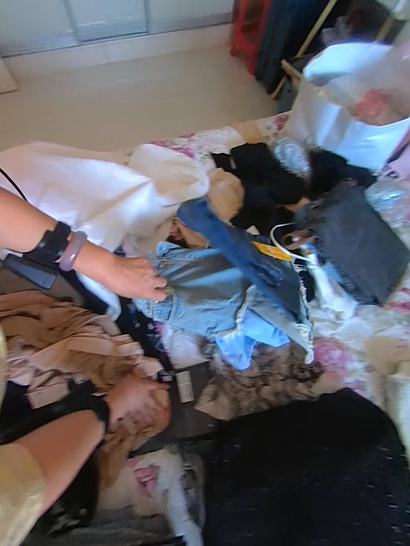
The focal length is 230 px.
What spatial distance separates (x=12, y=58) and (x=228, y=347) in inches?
87.93

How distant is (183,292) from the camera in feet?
1.627

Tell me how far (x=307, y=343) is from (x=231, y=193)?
50.9 centimetres

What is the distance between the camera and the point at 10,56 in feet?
4.611

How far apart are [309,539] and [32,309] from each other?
69.7 cm

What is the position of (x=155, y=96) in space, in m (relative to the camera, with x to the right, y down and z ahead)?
(-0.387, -1.356, 1.718)

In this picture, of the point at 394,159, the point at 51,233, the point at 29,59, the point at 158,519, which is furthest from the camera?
the point at 29,59

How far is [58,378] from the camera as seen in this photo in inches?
19.59

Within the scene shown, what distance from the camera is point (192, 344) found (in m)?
0.621

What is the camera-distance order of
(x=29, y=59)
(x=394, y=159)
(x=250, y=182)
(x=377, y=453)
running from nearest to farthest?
(x=377, y=453), (x=250, y=182), (x=394, y=159), (x=29, y=59)

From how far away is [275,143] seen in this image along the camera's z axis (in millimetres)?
789

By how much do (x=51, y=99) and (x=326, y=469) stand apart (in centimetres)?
244.6

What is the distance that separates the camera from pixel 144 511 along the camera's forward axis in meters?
0.504

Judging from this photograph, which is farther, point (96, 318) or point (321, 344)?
point (321, 344)

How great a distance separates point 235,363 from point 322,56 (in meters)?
1.000

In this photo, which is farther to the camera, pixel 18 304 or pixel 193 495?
pixel 18 304

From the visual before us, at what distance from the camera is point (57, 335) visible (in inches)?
20.62

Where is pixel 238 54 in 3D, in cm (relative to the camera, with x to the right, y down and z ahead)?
(23.9, -162.5, 169.8)

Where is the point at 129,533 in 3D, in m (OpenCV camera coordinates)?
(-0.151, 0.511, 0.455)

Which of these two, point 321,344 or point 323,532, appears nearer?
point 323,532

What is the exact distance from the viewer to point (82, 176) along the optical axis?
58.1 centimetres

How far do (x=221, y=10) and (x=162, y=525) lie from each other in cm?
256.6

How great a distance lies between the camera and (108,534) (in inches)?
17.84
